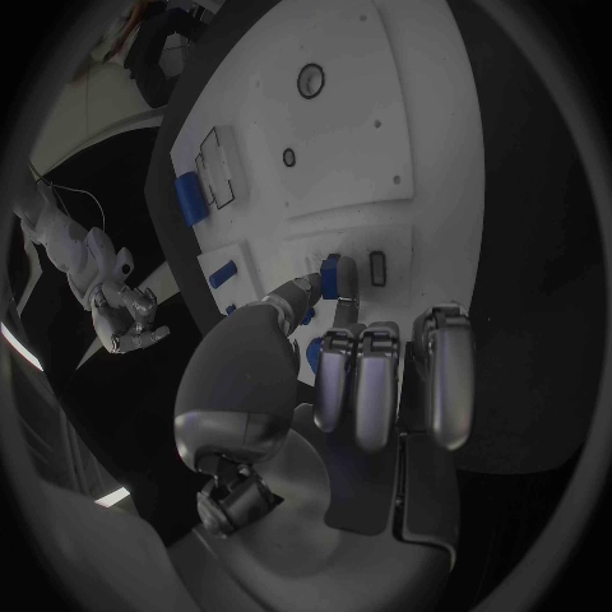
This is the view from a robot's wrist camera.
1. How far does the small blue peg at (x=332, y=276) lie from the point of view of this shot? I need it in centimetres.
13.0 cm
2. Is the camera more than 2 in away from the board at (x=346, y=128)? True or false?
True
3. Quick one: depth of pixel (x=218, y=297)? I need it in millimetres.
303 mm
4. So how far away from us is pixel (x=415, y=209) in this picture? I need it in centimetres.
9.8 cm
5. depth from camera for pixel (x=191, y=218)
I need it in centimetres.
20.2 cm
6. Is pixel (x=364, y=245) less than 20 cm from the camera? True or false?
True
